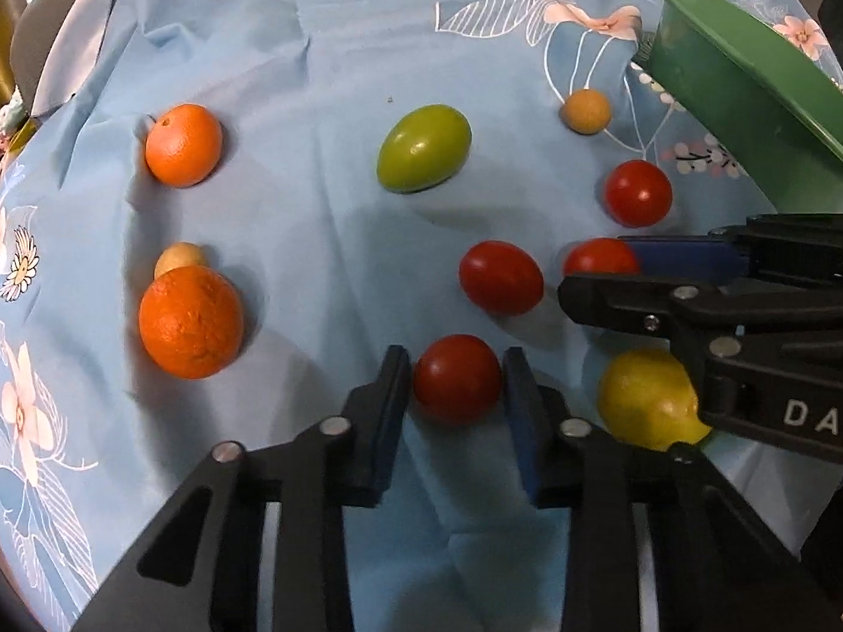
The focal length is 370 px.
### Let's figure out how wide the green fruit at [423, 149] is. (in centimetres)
4.4 centimetres

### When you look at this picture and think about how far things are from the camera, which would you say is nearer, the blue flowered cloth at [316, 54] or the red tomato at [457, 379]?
the red tomato

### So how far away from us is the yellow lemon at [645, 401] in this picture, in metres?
0.094 metres

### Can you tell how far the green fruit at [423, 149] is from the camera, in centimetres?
14.2 centimetres

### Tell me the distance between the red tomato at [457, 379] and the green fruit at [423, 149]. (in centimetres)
9.0 centimetres

